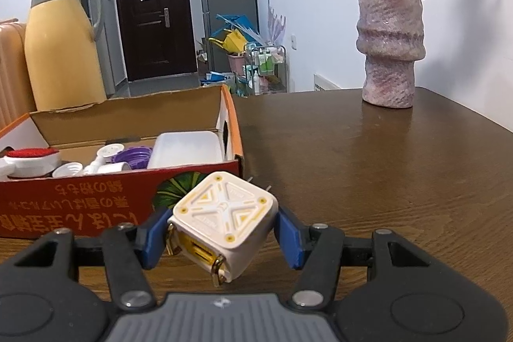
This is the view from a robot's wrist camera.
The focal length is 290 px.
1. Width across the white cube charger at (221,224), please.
approximately 4.1 cm
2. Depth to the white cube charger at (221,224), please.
approximately 11.9 cm
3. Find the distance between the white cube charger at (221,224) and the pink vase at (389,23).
approximately 46.4 cm
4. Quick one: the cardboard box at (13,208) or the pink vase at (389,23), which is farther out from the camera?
the pink vase
